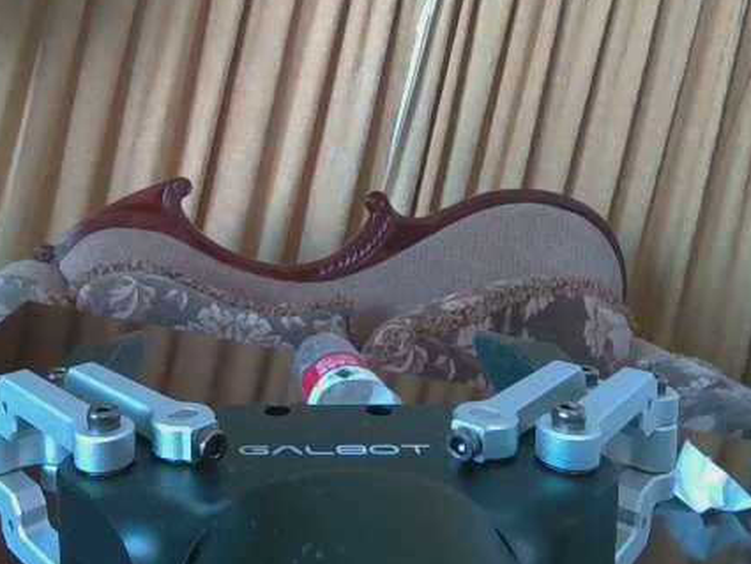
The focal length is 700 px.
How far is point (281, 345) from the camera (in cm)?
170.0
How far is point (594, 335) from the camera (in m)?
1.759
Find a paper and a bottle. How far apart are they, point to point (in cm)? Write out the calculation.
Paper: at (704, 485), depth ≈ 59.0 cm
Bottle: at (334, 377), depth ≈ 56.6 cm
Difference across the image ≈ 33.3 cm
Depth difference = 59.0 − 56.6 = 2.4 cm
Straight-line distance = √(difference across the image² + depth difference²) = √(33.3² + 2.4²) = 33.4 cm
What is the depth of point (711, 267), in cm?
271.4
